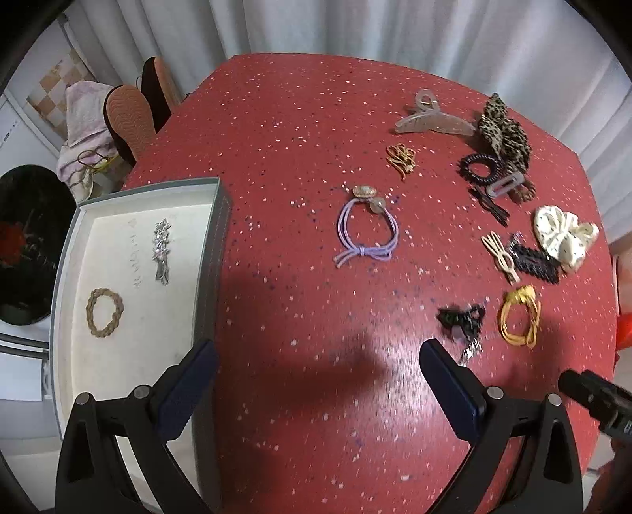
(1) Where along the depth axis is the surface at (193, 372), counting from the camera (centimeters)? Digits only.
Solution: 8.2
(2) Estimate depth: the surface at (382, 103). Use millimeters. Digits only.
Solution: 249
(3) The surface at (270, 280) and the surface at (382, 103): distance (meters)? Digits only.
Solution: 0.256
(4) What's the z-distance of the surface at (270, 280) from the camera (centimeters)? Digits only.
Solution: 18.4
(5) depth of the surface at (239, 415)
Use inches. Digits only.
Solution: 6.1
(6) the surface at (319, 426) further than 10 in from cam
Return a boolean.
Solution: false
